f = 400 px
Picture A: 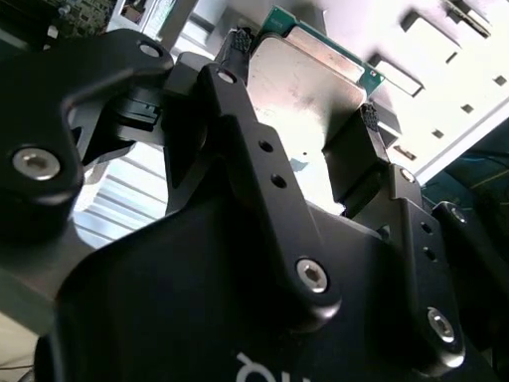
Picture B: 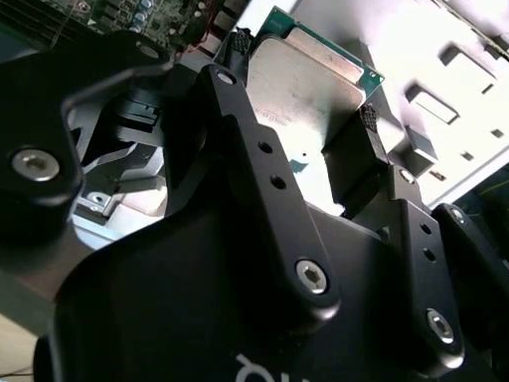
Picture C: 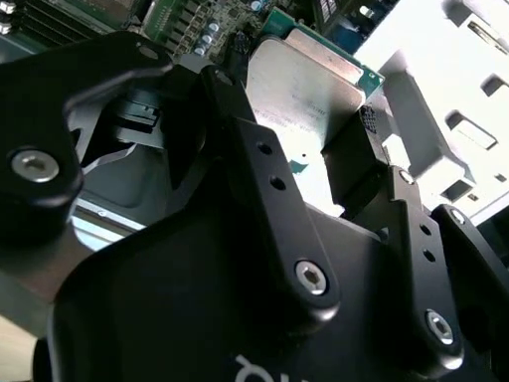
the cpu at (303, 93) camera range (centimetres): 14.5
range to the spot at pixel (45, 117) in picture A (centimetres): 7.3
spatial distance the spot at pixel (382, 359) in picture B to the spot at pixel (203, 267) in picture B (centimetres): 3.8
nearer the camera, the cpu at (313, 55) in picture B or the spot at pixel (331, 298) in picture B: spot at pixel (331, 298) in picture B
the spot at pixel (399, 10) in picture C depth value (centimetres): 18.1
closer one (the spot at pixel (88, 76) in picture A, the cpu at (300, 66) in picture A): spot at pixel (88, 76) in picture A
